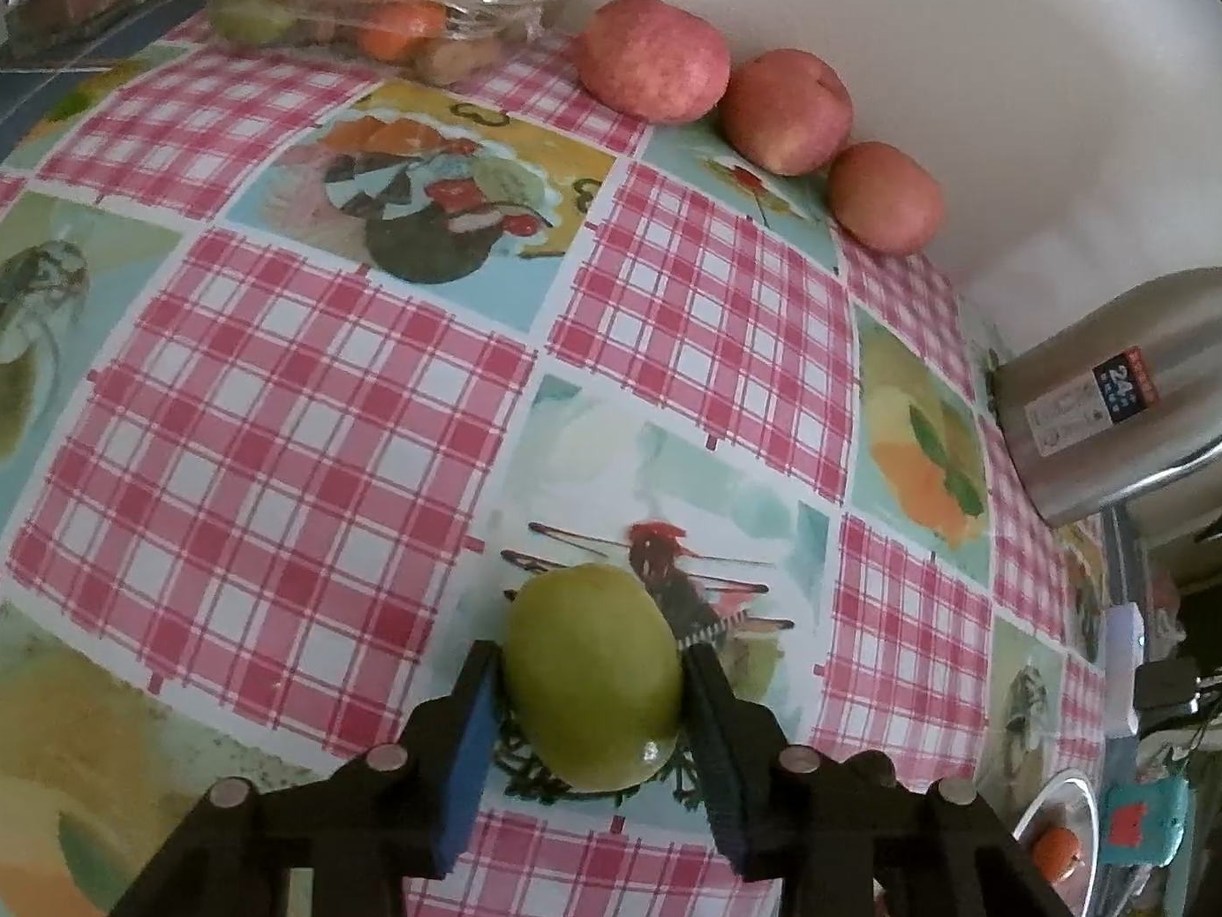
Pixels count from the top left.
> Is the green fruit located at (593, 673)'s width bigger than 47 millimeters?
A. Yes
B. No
B
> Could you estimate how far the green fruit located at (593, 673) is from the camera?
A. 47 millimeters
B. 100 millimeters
B
